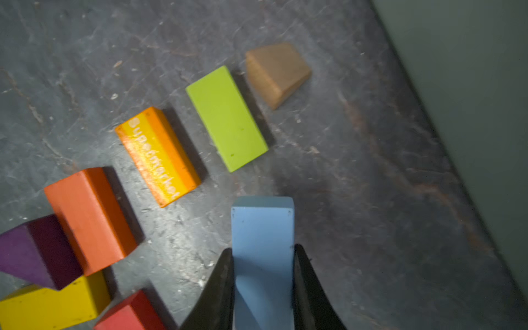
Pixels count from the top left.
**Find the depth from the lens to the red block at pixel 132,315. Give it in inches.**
4.8 inches

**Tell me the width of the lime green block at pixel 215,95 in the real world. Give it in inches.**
1.2 inches

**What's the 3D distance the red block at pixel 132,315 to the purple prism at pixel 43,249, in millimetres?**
65 millimetres

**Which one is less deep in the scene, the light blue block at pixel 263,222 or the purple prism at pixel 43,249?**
the light blue block

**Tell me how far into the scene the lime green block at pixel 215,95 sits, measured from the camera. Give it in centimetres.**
12.0 centimetres

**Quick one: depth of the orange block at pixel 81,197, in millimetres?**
118 millimetres

